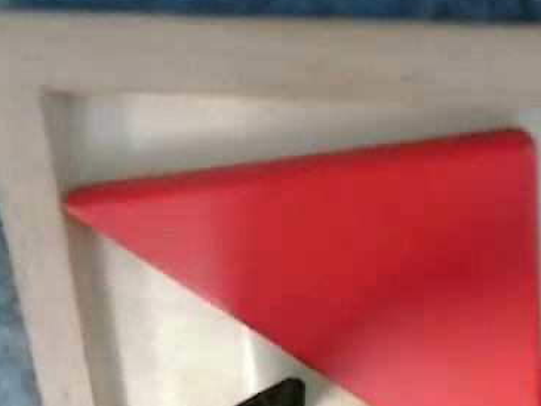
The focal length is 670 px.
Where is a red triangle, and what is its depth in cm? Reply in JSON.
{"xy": [383, 263], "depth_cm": 10.1}
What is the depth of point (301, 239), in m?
0.100
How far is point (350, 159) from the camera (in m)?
0.096
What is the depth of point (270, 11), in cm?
9.5
